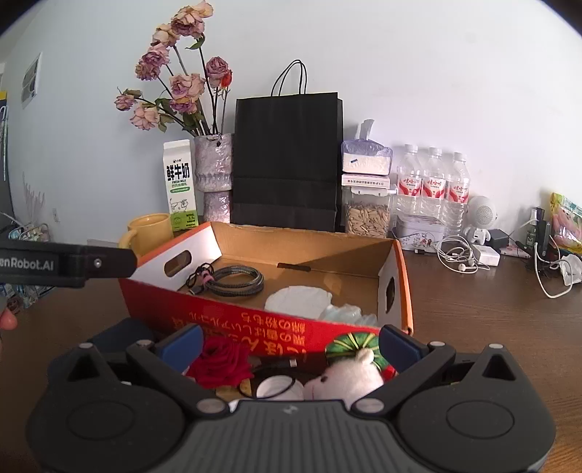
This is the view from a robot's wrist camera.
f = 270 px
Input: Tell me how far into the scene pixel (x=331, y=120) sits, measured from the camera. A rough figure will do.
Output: 51 centimetres
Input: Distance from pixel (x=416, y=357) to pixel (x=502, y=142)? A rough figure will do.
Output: 72 centimetres
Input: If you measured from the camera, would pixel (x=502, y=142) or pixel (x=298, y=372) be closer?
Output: Pixel (x=298, y=372)
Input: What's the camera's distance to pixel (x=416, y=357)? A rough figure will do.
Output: 9 centimetres
